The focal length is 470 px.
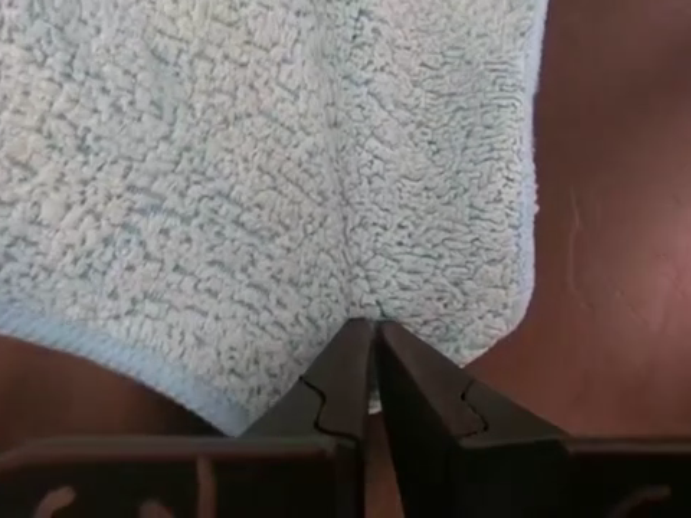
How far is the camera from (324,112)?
0.357ft

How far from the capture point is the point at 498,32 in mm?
118

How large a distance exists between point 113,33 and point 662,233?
14.4 cm

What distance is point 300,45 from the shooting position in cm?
10.6

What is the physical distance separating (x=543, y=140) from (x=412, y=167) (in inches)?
1.47

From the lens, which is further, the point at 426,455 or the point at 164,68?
the point at 164,68

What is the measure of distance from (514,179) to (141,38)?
92 mm

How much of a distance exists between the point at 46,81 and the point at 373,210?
0.239 ft

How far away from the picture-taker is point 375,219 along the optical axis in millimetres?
112

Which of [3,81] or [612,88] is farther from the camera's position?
[612,88]

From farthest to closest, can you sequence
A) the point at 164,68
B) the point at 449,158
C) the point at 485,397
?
the point at 449,158 → the point at 164,68 → the point at 485,397

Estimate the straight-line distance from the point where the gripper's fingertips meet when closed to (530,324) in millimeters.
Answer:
42

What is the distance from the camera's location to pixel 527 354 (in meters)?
0.119

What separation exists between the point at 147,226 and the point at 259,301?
29 millimetres

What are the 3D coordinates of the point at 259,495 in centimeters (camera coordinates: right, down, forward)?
(-0.7, 1.8, 3.6)

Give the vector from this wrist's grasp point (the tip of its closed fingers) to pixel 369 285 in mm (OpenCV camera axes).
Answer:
(-1, -14, 1)

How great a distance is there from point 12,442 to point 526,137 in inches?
5.26

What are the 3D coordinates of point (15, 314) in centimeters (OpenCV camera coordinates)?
(-6.3, 1.1, 8.6)

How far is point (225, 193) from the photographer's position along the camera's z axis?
101mm

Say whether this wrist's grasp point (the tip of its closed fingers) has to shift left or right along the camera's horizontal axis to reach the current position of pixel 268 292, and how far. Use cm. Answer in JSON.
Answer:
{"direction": "left", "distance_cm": 2.4}

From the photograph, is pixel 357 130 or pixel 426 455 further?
pixel 357 130

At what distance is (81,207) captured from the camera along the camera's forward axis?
90 mm

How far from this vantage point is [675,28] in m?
0.136

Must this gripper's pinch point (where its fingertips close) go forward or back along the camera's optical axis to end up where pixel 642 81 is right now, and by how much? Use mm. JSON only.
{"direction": "forward", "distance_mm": 22}

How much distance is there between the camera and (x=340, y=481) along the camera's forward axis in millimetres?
37

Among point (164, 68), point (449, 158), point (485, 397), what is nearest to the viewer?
point (485, 397)

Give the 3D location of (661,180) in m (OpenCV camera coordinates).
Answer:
(0.087, -0.022, 0.131)
